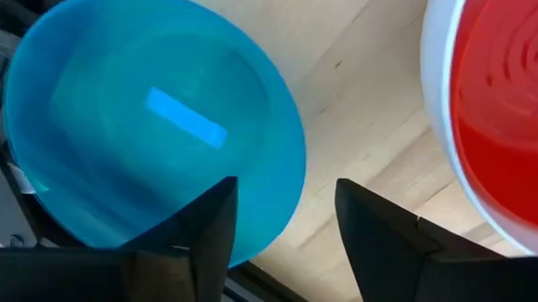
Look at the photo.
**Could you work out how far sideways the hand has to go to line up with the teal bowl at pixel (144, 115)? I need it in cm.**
6.7 centimetres to the left

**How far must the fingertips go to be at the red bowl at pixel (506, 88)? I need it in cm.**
around 10.5 centimetres

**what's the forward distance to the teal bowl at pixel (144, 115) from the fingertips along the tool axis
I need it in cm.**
around 4.8 centimetres

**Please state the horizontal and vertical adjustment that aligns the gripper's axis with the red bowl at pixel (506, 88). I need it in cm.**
9.5 centimetres to the right; 3.2 centimetres up

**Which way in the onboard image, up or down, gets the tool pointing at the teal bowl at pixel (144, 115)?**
up

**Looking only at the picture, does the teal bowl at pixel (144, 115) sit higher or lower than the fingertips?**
higher

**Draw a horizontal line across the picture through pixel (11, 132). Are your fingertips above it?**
no

